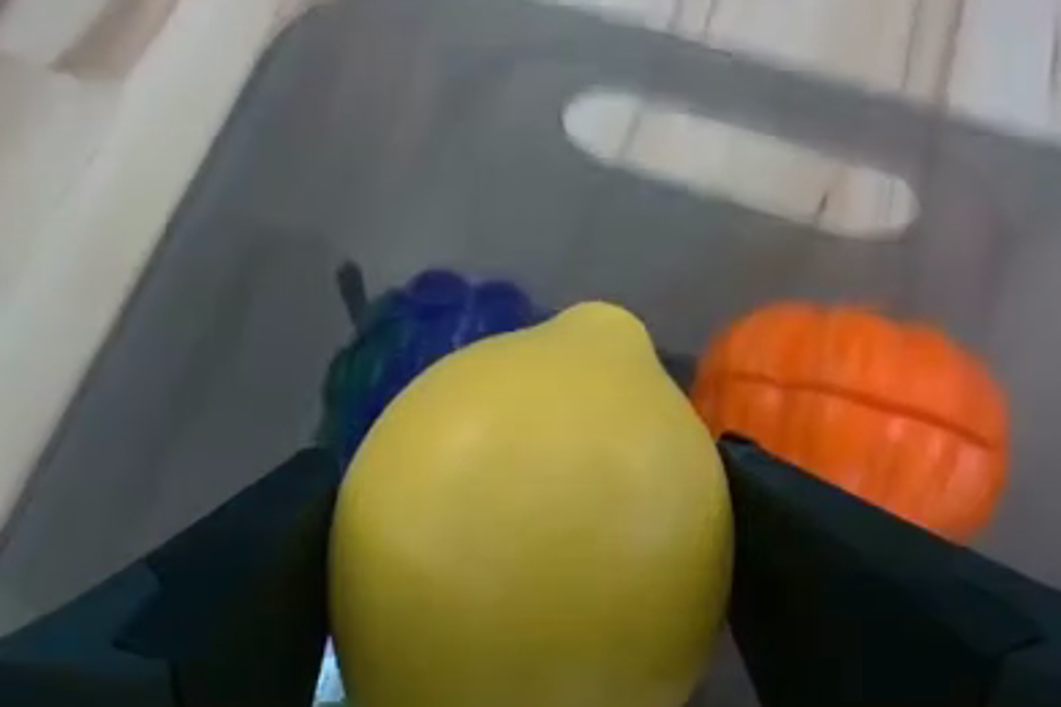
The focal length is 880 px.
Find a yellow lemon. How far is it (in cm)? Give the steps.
Position in the image: (531, 526)
Endpoints: (333, 557), (730, 557)
Span in the image = 730 − 333 = 397 px
Real span ≈ 4.0 cm
Distance from the camera = focal length × real span ÷ span in the image = 880 × 4.0 ÷ 397 = 8.9 cm
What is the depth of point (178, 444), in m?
0.184
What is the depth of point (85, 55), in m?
0.223
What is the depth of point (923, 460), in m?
0.132
